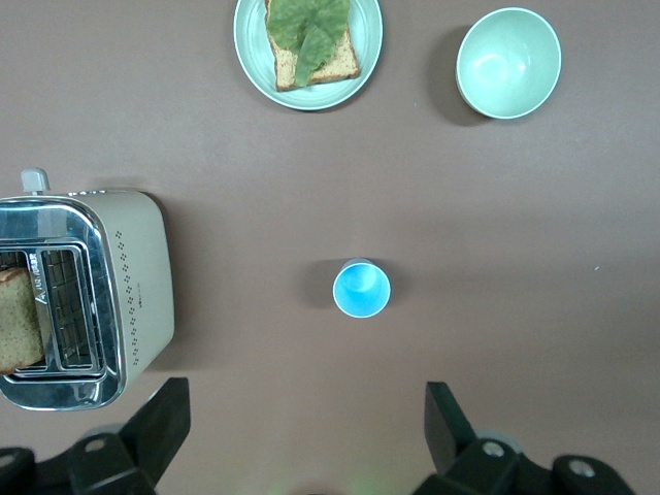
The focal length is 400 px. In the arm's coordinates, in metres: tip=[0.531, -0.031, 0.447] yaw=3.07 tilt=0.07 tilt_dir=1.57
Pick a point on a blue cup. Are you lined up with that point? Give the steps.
Blue cup: pixel (361, 289)
Where the gripper would land: (325, 247)
Error right in the picture ≈ 0.054 m
Error up in the picture ≈ -0.063 m
Picture right, in the arm's axes = (cos(yaw), sin(yaw)) = (cos(3.07), sin(3.07)) = (-0.997, 0.072)
Picture up, in the arm's axes = (-sin(yaw), cos(yaw)) = (-0.072, -0.997)
Move = error right · picture right + error up · picture up = 0.054 · (-0.997, 0.072) + (-0.063) · (-0.072, -0.997) = (-0.049, 0.067) m
Goal = tip + move = (0.531, -0.031) + (-0.049, 0.067) = (0.482, 0.036) m
Distance to move = √((-0.049)² + 0.067²) = 0.083 m
Lined up (within 0.02 m)? 0.083 ≥ 0.02, so no
